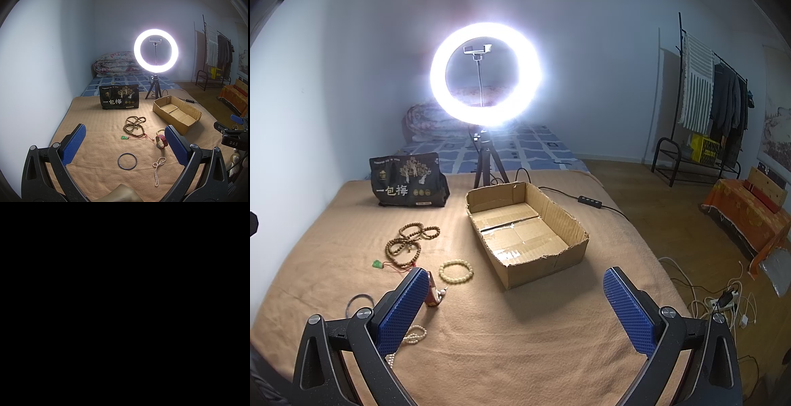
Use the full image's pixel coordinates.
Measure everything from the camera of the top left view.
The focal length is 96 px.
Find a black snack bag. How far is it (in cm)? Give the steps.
Pixel: (119, 96)
Endpoints: (99, 97), (139, 96)
Size in the image = sqrt((139 - 99)^2 + (97 - 96)^2) = 40 px
Real size: about 23.6 cm
Distance = focal length * real size / size in the image = 96 * 23.6 / 40 = 56.6 cm
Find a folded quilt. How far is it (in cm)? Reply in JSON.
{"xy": [117, 64], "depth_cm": 122.9}
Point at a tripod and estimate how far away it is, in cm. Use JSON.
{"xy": [156, 84], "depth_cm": 56.9}
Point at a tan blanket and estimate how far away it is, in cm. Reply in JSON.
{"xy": [99, 139], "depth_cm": 38.2}
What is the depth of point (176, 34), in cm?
142.6
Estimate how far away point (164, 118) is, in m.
0.462
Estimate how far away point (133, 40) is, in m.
1.503
